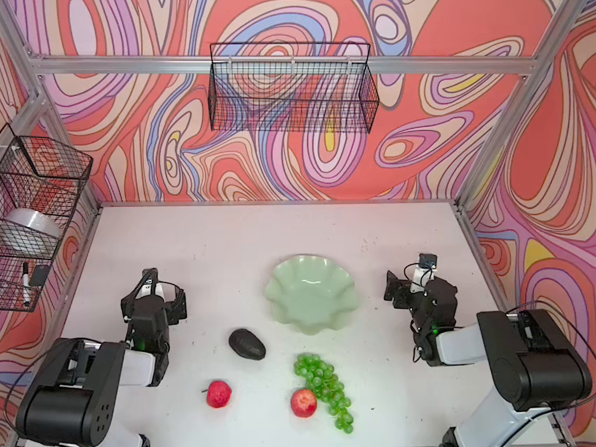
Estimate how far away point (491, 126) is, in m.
1.081
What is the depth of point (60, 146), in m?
0.838
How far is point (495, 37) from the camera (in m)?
0.899
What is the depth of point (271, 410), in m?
0.830
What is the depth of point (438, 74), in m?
0.973
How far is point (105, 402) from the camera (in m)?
0.474
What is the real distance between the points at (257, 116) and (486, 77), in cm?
58.8
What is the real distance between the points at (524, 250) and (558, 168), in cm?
22.5
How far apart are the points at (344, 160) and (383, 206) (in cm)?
21.6
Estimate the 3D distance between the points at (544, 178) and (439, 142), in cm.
29.1
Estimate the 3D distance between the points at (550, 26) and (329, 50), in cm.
49.2
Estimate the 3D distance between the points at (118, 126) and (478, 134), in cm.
101.4
